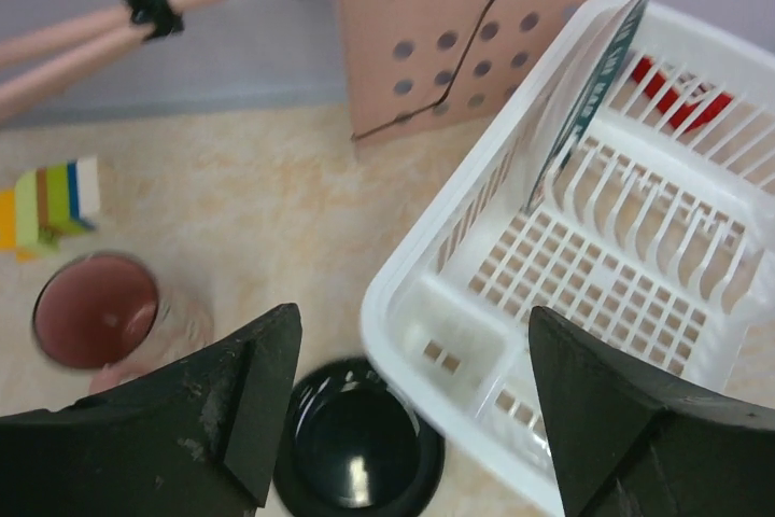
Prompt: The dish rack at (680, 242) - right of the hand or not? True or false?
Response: true

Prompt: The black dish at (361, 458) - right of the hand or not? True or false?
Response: false

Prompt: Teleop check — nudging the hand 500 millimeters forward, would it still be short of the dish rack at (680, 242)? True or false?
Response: false

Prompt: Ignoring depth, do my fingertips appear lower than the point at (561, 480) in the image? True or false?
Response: false

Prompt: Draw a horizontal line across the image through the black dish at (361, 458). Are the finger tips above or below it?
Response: above

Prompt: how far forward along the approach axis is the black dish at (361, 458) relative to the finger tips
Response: 46 millimeters

